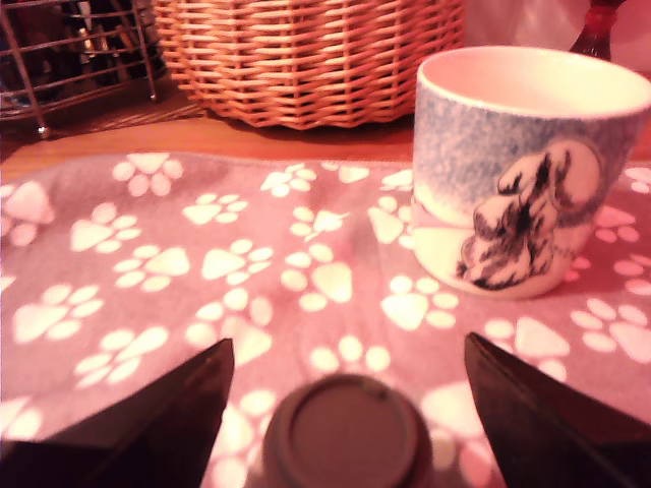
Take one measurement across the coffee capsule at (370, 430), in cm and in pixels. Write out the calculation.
Physical span ≈ 3.4 cm
Endpoints: (268, 430), (427, 430)
Span in the image = 427 - 268 = 159 px
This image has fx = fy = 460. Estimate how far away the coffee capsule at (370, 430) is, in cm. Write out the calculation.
Distance from the camera = focal length · physical span / span in the image = 460 · 3.4 / 159 = 9.8 cm
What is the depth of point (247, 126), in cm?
34.3
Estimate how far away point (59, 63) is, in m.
0.319
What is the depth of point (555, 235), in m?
0.169
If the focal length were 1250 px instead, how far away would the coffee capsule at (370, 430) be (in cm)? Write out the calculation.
Distance from the camera = focal length · physical span / span in the image = 1250 · 3.4 / 159 = 26.7 cm
